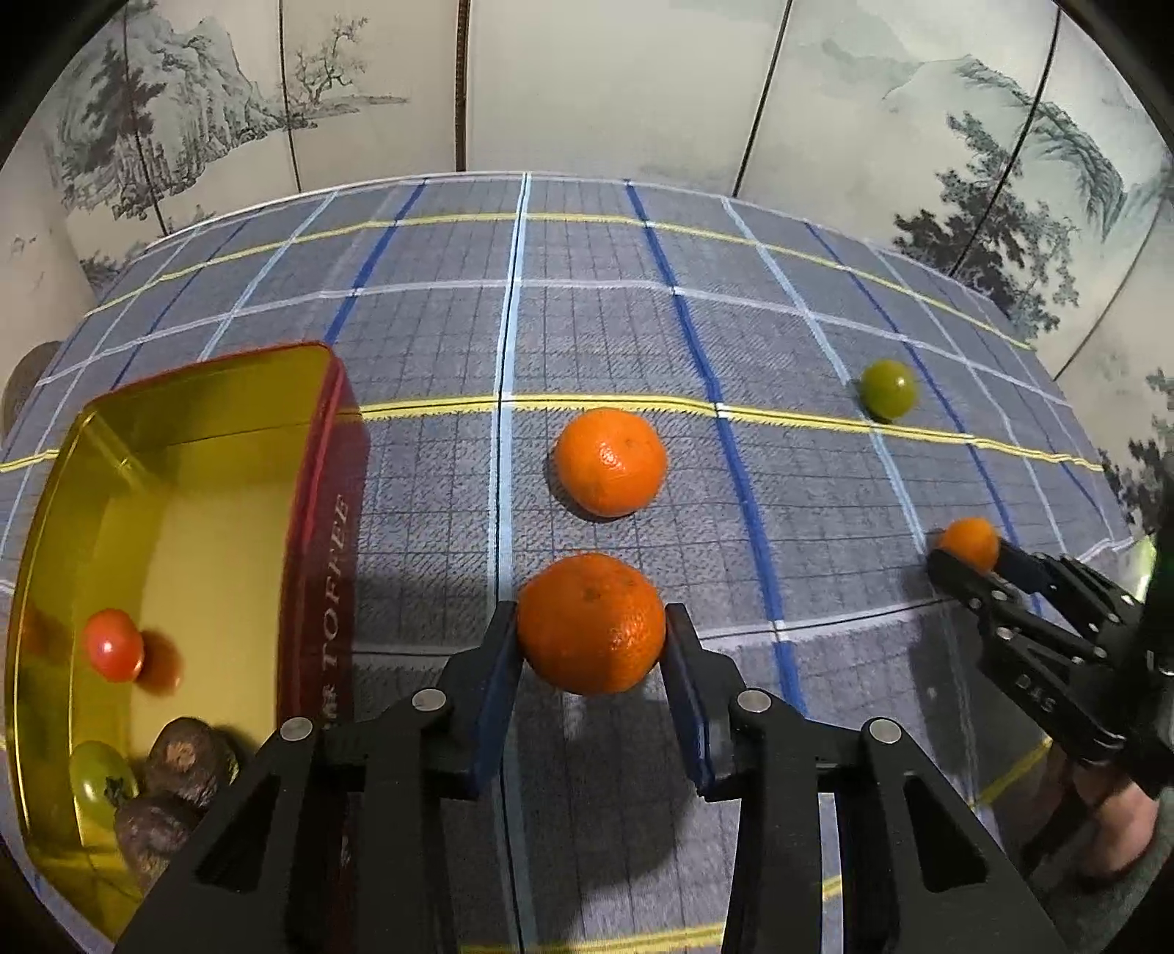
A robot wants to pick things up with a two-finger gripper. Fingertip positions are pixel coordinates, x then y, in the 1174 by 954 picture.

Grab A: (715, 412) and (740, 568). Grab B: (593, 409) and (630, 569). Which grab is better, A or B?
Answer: B

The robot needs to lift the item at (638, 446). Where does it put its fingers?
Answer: [[528, 460], [684, 502]]

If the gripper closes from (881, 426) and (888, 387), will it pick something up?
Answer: Yes

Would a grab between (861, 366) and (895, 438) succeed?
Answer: Yes

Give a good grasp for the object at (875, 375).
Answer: [[832, 373], [923, 425]]

